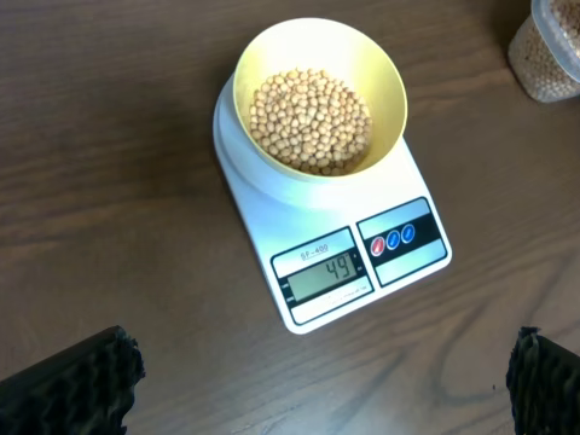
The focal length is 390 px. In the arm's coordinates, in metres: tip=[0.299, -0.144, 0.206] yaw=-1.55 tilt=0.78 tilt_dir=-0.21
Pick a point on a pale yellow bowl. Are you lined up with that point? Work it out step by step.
Pale yellow bowl: pixel (307, 42)
Where the gripper would land if lowered straight down: (260, 343)
Gap right in the image ≈ 0.015 m
Gap up in the image ≈ 0.212 m
Image right, in the arm's axes = (cos(yaw), sin(yaw)) = (cos(-1.55), sin(-1.55)) = (0.021, -1.000)
Image up, in the arm's axes = (-sin(yaw), cos(yaw)) = (1.000, 0.021)
Move = gap right * image right + gap up * image up = 0.015 * (0.021, -1.000) + 0.212 * (1.000, 0.021) = (0.212, -0.011) m
Target = tip + move = (0.299, -0.144) + (0.212, -0.011) = (0.511, -0.155) m
Distance to move = sqrt(0.212^2 + (-0.011)^2) = 0.212 m
Lined up (within 0.02 m)? 0.212 >= 0.02, so no
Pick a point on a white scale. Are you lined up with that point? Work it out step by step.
White scale: pixel (351, 241)
Where the gripper would land if lowered straight down: (260, 343)
Gap right in the image ≈ 0.063 m
Gap up in the image ≈ 0.078 m
Image right, in the arm's axes = (cos(yaw), sin(yaw)) = (cos(-1.55), sin(-1.55)) = (0.021, -1.000)
Image up, in the arm's axes = (-sin(yaw), cos(yaw)) = (1.000, 0.021)
Move = gap right * image right + gap up * image up = 0.063 * (0.021, -1.000) + 0.078 * (1.000, 0.021) = (0.079, -0.061) m
Target = tip + move = (0.299, -0.144) + (0.079, -0.061) = (0.378, -0.205) m
Distance to move = sqrt(0.079^2 + (-0.061)^2) = 0.100 m
Lined up (within 0.02 m)? 0.100 >= 0.02, so no
